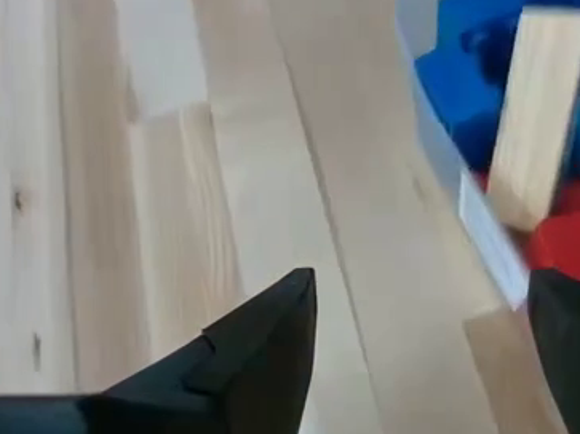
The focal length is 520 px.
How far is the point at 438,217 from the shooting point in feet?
0.759

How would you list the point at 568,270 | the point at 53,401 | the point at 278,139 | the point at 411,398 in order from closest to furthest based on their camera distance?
1. the point at 53,401
2. the point at 568,270
3. the point at 411,398
4. the point at 278,139

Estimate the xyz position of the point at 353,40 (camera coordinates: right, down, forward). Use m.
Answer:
(0.035, -0.096, 0.277)

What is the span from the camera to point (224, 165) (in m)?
0.264

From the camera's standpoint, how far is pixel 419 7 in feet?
0.909

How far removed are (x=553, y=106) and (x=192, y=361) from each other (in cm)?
14.4

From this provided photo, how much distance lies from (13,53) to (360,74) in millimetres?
198

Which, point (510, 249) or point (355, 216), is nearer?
point (510, 249)

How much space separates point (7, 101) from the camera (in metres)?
0.304

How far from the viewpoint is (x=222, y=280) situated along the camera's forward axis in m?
0.242

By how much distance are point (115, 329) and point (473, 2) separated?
0.205 metres

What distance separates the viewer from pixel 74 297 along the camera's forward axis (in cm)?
25.3

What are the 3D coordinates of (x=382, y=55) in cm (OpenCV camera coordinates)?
(5.0, -8.7, 27.0)

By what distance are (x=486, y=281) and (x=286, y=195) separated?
10.1cm

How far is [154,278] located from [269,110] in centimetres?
9.9

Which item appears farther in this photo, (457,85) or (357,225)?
(357,225)

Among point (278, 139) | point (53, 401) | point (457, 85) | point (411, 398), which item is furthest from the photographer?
point (278, 139)

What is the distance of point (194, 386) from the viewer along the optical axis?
6.3 centimetres

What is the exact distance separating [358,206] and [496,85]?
8.7 cm

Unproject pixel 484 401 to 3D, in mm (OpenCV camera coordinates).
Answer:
(78, 75, 200)

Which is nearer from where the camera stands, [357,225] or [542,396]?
[542,396]

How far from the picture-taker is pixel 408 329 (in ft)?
0.711

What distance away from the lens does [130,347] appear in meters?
0.239
